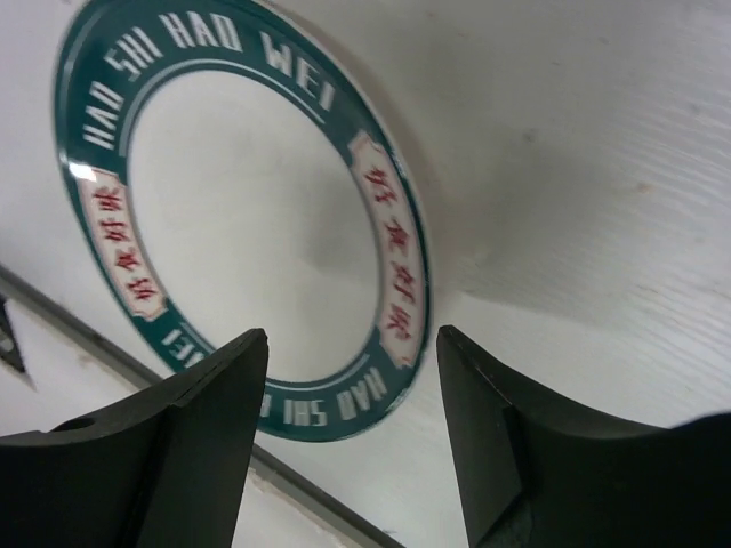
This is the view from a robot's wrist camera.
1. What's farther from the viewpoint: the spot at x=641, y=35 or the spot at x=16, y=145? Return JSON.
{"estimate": "spot at x=16, y=145"}
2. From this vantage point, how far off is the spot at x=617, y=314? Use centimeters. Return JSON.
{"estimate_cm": 13.1}
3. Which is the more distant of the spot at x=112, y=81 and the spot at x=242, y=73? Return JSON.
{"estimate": "spot at x=112, y=81"}
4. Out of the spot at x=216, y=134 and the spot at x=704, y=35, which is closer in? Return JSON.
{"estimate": "spot at x=704, y=35"}
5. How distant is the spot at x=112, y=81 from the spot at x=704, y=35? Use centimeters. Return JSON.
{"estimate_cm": 18.5}
